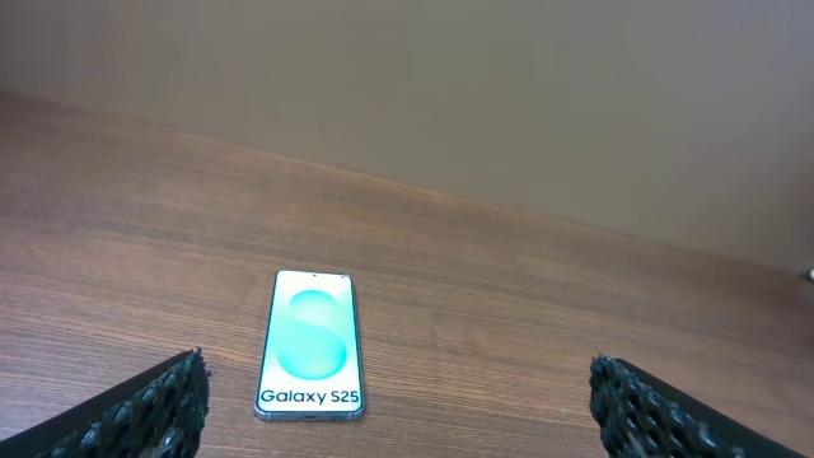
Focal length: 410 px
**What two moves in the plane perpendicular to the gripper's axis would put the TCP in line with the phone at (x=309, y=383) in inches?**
2.6 inches to the left; 5.6 inches down

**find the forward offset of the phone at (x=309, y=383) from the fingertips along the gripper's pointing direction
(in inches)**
5.3 inches

